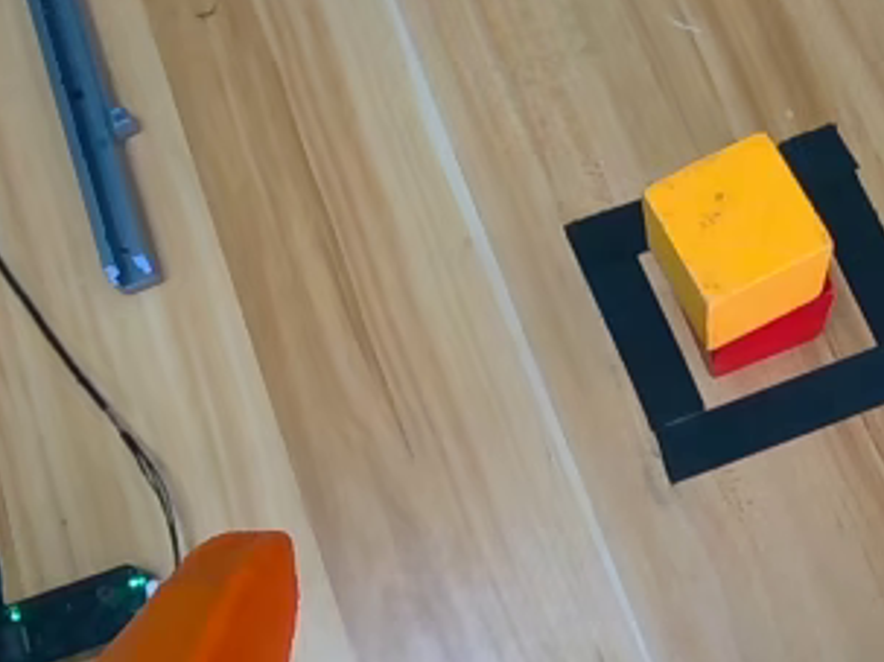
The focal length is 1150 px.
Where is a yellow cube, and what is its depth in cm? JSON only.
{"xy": [739, 240], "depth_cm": 31.7}
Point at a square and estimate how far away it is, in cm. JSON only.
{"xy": [701, 438], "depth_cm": 38.7}
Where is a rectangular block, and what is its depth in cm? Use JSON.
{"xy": [803, 322], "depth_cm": 36.5}
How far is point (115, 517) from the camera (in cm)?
39.8
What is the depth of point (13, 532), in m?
0.40
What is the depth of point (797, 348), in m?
0.39
